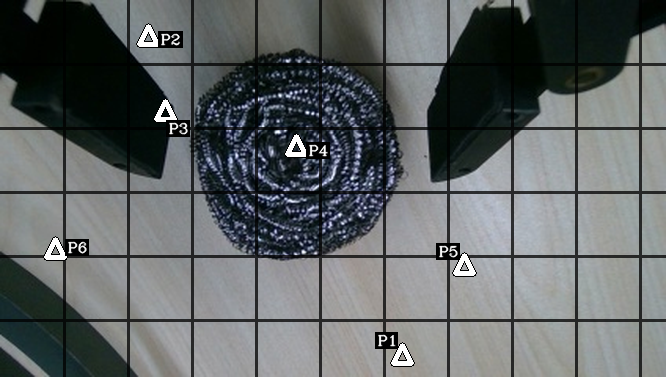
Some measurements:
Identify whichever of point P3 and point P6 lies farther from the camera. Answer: Point P6
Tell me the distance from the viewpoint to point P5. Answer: 5.2 inches
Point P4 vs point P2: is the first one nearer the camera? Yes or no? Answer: Yes
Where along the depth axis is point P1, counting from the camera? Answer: 5.5 inches
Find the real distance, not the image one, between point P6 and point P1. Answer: 5.6 inches
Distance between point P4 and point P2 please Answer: 3.0 inches
